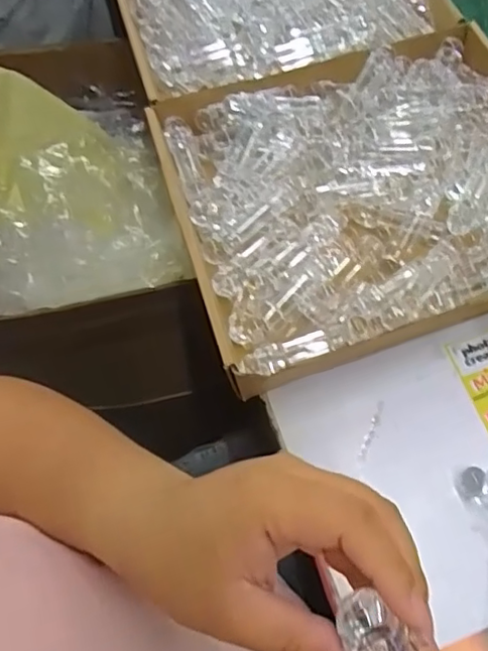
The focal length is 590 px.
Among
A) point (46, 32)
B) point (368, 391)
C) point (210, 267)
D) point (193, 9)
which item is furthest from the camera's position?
point (46, 32)

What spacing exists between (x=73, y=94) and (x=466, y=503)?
0.77m

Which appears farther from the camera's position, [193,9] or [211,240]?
[193,9]

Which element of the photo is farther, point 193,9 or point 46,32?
point 46,32

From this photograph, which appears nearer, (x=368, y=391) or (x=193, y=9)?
(x=368, y=391)

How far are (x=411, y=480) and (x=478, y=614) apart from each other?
0.315 ft

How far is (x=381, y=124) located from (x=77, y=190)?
493mm

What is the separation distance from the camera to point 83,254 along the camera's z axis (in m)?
0.79

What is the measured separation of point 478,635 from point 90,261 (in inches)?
24.39

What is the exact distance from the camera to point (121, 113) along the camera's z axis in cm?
89.6

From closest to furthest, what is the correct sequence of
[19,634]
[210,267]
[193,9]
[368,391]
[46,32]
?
[19,634] → [368,391] → [210,267] → [193,9] → [46,32]

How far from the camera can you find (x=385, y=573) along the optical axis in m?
0.19

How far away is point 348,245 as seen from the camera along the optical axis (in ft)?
1.57

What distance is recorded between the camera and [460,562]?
37.0cm

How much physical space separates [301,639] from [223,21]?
568 millimetres

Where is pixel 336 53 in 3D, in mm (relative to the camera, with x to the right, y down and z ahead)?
(89, -250, 544)

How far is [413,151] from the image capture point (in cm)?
48.2

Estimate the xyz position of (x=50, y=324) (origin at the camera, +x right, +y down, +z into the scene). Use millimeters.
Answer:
(-191, 1, 664)

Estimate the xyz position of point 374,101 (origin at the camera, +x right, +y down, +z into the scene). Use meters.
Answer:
(0.114, -0.190, 0.494)

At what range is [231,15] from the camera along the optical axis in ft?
1.95

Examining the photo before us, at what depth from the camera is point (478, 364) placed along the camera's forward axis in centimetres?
43.0

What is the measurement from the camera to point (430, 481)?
0.40 m

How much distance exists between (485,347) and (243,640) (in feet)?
1.00
